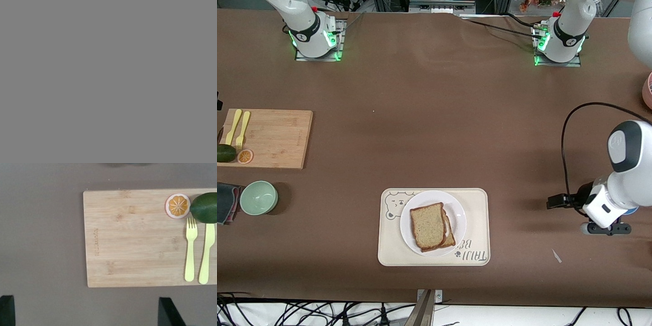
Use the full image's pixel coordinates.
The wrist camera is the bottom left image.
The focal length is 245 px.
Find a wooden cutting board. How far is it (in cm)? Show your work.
Position in the image: (135, 239)
Edges: (155, 189), (157, 286)
Size in pixels = √((157 - 155)² + (286 - 189)²) = 97 px
Physical size ≈ 23.7 cm
Distance = focal length · physical size / size in pixels = 245 · 23.7 / 97 = 59.9 cm
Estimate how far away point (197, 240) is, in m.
0.569
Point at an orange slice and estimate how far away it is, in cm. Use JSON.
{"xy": [178, 205], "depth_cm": 55.0}
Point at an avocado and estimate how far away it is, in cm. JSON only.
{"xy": [212, 207], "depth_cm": 49.5}
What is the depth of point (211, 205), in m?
0.495
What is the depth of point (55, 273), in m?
0.610
